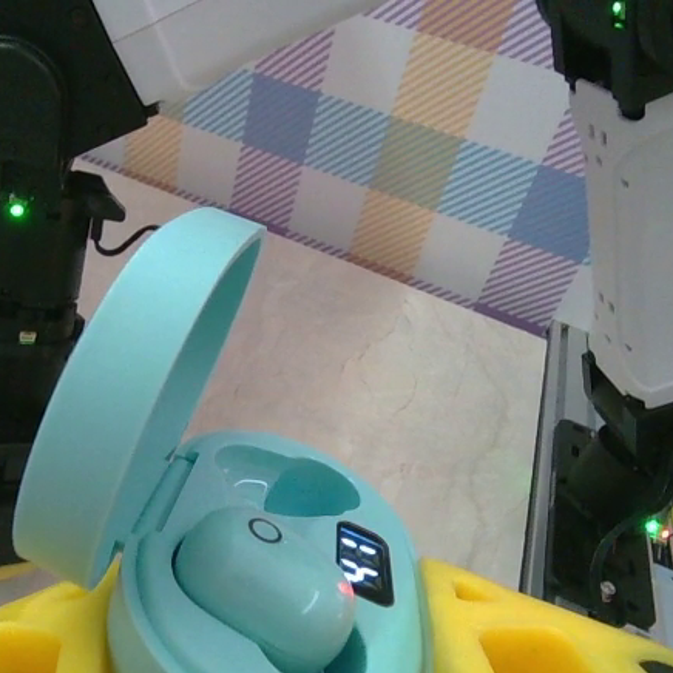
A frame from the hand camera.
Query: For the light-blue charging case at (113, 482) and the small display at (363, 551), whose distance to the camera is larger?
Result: the small display
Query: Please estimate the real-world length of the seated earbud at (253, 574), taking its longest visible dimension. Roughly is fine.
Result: 2 cm
